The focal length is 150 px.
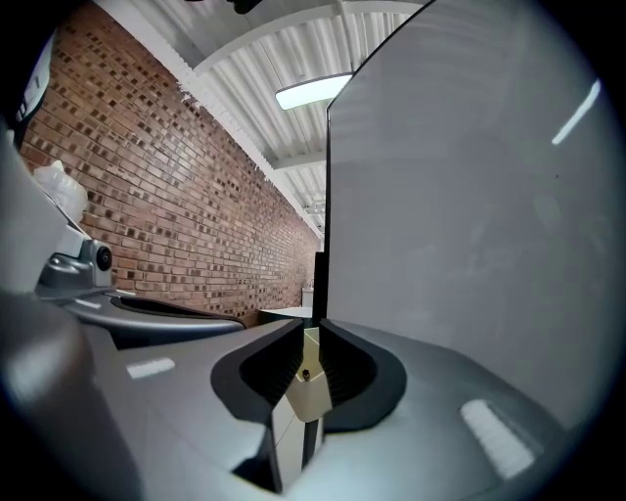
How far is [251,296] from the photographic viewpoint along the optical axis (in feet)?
5.63

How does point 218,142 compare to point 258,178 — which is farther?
point 258,178

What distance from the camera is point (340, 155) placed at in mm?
340

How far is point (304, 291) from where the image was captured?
11.154 feet

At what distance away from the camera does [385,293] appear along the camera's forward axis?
0.21 meters

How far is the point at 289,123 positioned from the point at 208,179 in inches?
52.55

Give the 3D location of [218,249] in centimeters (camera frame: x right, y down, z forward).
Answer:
(-89.0, 1.1, 126.5)

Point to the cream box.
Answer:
(311,386)

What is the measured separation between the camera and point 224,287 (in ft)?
4.32

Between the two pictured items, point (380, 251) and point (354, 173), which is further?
point (354, 173)

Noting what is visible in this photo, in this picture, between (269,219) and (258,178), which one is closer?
(258,178)

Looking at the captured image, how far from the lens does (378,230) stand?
0.23 m

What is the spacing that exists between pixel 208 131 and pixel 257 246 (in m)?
1.41

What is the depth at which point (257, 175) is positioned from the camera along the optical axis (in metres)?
1.83

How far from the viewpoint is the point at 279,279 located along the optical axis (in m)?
2.40

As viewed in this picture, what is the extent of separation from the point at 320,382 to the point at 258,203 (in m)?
2.04

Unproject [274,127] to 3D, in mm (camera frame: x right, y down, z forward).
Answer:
(-526, -1664, 1677)

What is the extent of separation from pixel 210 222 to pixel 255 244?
715 millimetres
